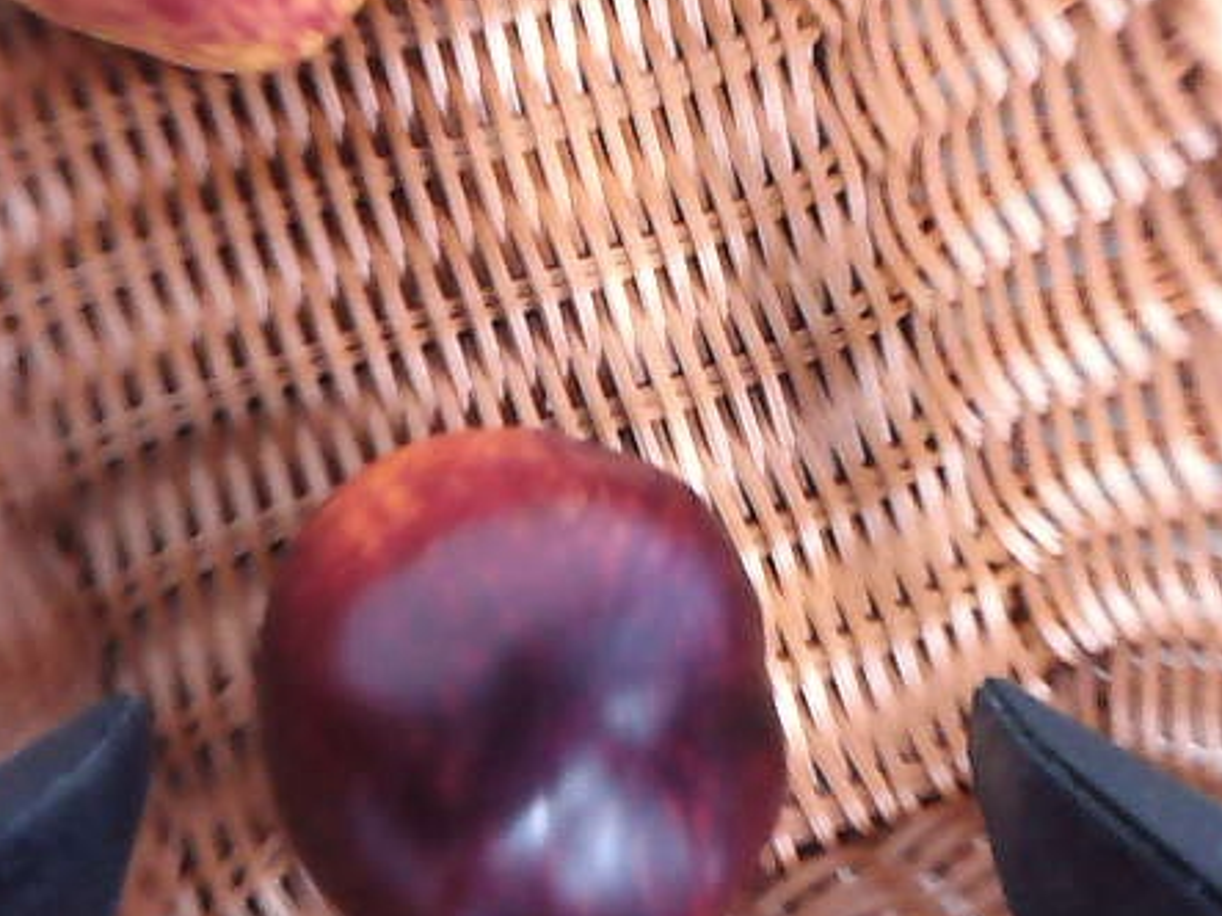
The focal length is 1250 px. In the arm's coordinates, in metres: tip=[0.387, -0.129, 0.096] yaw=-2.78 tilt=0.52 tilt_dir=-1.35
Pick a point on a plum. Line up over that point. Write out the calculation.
Plum: pixel (522, 704)
Where the gripper would land: (573, 720)
Error right in the picture ≈ -0.006 m
Error up in the picture ≈ 0.001 m
Picture right, in the arm's axes = (cos(yaw), sin(yaw)) = (cos(-2.78), sin(-2.78)) = (-0.935, -0.354)
Picture up, in the arm's axes = (-sin(yaw), cos(yaw)) = (0.354, -0.935)
Move = error right · picture right + error up · picture up = -0.006 · (-0.935, -0.354) + 0.001 · (0.354, -0.935) = (0.006, 0.001) m
Goal = tip + move = (0.387, -0.129) + (0.006, 0.001) = (0.393, -0.128) m
Distance to move = √(0.006² + 0.001²) = 0.006 m
Lined up already (within 0.02 m)? 0.006 < 0.02, so yes
